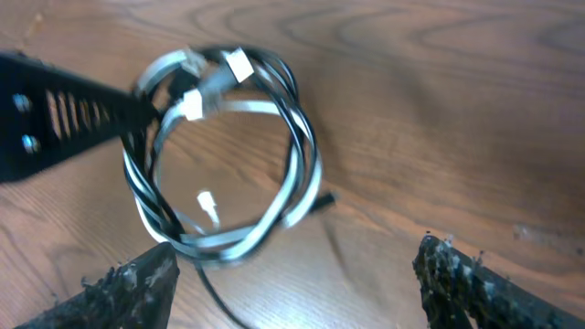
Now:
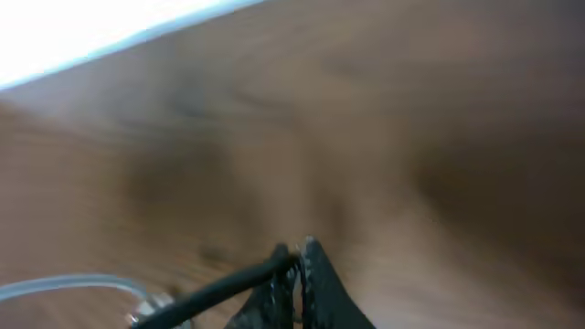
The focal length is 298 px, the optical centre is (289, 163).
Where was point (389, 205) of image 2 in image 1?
[419, 111]
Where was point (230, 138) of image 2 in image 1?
[323, 60]
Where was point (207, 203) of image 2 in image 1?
[301, 96]
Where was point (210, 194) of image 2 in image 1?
[304, 91]
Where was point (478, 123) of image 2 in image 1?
[476, 80]
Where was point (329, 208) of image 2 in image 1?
[384, 109]
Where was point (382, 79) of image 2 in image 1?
[431, 46]
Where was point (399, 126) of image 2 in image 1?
[434, 73]
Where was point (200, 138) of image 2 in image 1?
[299, 56]
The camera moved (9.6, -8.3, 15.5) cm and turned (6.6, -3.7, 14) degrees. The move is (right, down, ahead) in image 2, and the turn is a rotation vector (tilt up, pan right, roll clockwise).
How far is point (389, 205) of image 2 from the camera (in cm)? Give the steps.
In image 1: (419, 111)
Lens distortion: small
Without the rotation = (419, 111) rotated by (-6.6, 3.7, -14) degrees = (427, 112)
Parallax in y = 112 − 205 = -93 px
Pixels from centre = 112 − 163 = -51 px
Depth = (focal length × move down − pixels from centre × move ahead) / parallax = (298 × (-8.3) − (-51) × 15.5) / (-93) = (-2473.4 − (-790.5)) / (-93) = -1682.9 / (-93) = 18.1 cm
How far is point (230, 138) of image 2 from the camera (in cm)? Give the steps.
In image 1: (323, 60)
Lens distortion: small
Without the rotation = (323, 60) rotated by (-6.6, 3.7, -14) degrees = (320, 89)
Parallax in x = 320 − 230 = 90 px
Pixels from centre = 320 − 289 = 31 px
Depth = (focal length × move right − pixels from centre × move ahead) / parallax = (298 × 9.6 − 31 × 15.5) / 90 = (2860.8 − 480.5) / 90 = 2380.3 / 90 = 26.4 cm
